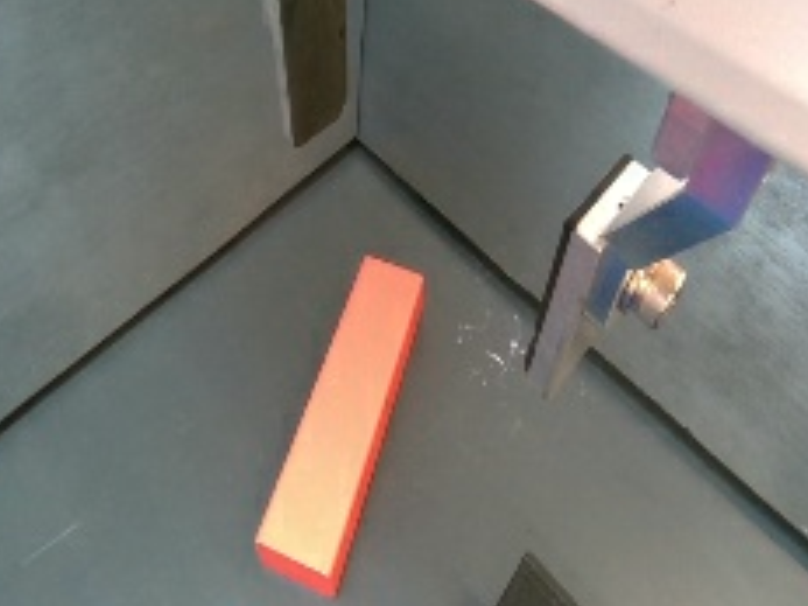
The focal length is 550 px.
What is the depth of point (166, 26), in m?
0.350
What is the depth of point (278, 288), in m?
0.369
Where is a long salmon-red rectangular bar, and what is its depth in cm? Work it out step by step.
Location: (341, 422)
Endpoints: (305, 411), (381, 437)
Apparent span = √((381 - 305)² + (437 - 411)²) = 80 px
True span ≈ 4.2 cm
Depth = focal length · true span / apparent span = 550 · 4.2 / 80 = 28.9 cm
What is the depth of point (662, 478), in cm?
30.7
